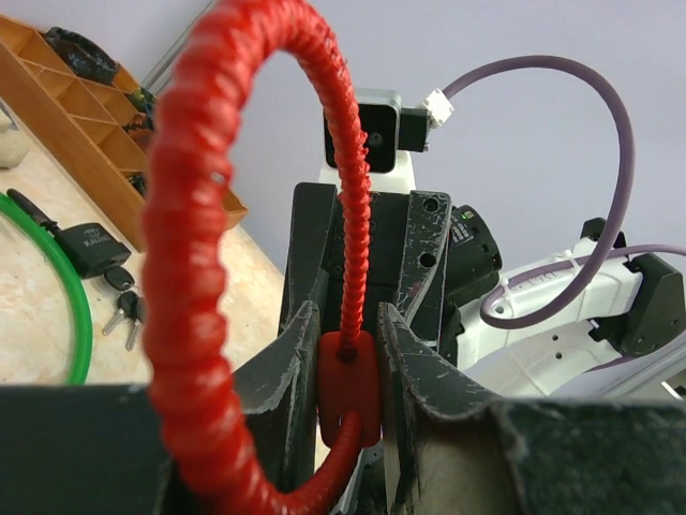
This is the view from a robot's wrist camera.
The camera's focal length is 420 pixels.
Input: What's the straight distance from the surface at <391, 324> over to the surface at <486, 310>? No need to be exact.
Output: I get 25 centimeters.
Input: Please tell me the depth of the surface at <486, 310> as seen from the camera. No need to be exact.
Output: Looks like 35 centimeters.
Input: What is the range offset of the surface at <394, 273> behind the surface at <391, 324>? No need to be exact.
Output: Close to 9 centimeters.
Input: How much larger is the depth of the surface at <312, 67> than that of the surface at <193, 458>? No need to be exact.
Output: Around 4 centimeters deeper.
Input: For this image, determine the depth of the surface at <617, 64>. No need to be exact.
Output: 69 centimeters from the camera.
